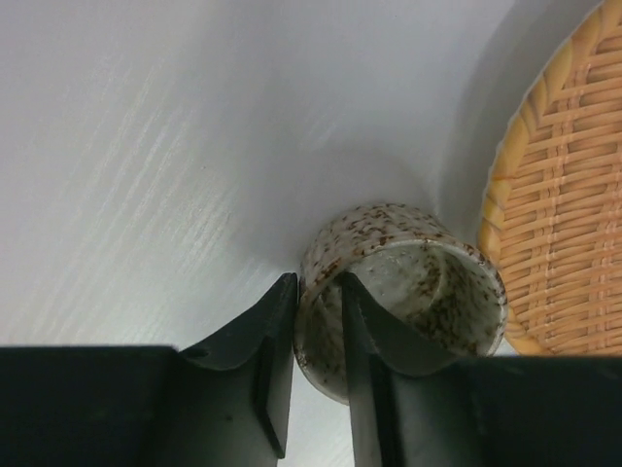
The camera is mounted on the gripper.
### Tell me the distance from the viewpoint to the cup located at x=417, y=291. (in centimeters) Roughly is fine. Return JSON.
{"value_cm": 15}

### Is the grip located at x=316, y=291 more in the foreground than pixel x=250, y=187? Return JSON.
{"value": true}

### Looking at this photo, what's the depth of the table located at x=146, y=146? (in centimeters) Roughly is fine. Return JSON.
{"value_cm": 13}

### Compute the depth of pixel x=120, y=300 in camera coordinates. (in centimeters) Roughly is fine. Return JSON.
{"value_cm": 16}

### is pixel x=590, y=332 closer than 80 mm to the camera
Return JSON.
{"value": false}

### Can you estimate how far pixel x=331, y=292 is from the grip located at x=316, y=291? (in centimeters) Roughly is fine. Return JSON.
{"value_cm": 3}

